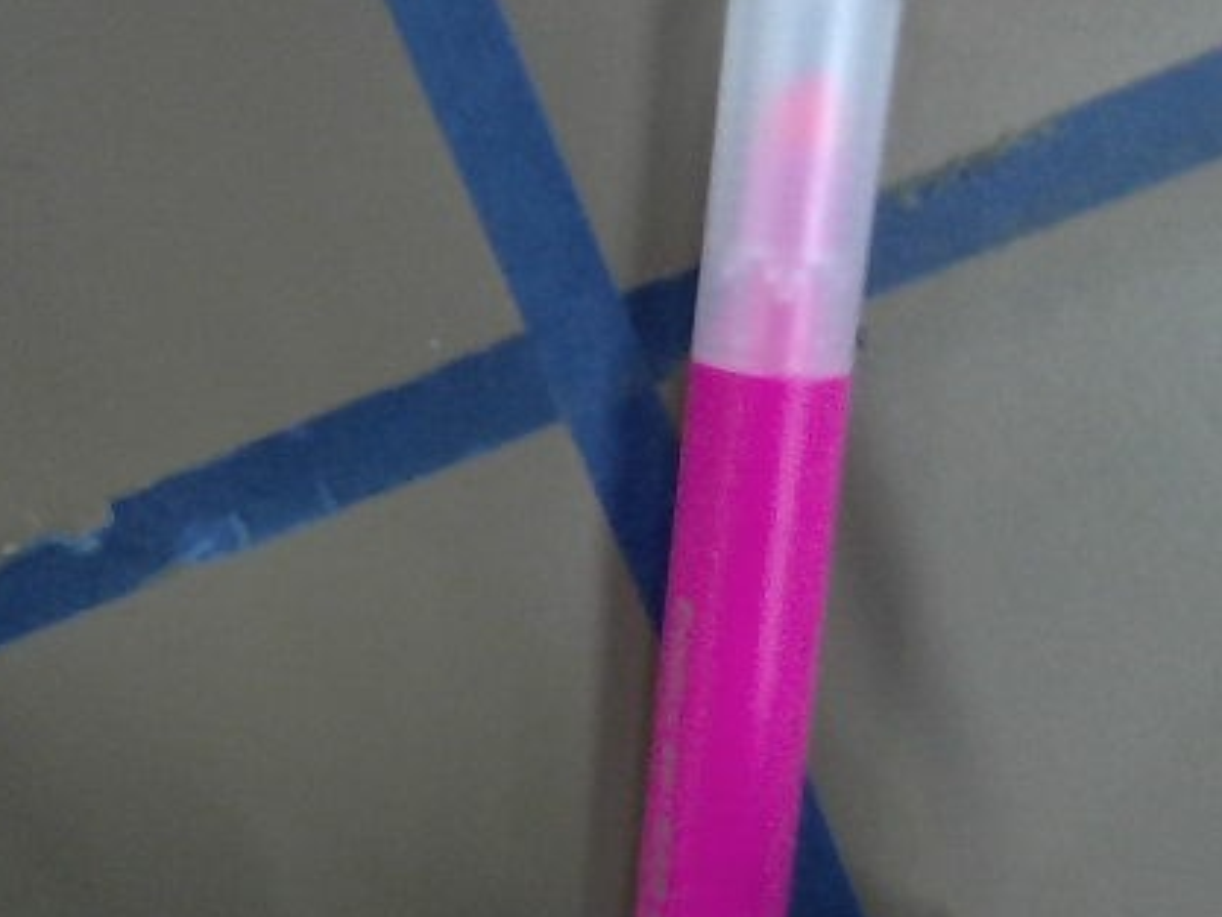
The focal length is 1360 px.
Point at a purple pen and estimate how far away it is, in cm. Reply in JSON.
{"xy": [810, 54], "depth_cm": 12.5}
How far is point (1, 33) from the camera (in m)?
0.131
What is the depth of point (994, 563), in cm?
14.6
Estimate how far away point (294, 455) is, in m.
0.142
